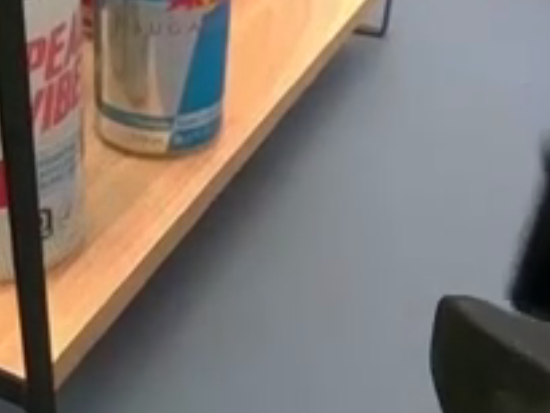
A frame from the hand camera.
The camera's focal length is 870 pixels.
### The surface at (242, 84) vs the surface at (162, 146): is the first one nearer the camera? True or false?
False

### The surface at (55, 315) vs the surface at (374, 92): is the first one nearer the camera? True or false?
True

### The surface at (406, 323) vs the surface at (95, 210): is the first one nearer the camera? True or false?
False

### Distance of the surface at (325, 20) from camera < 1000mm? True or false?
True

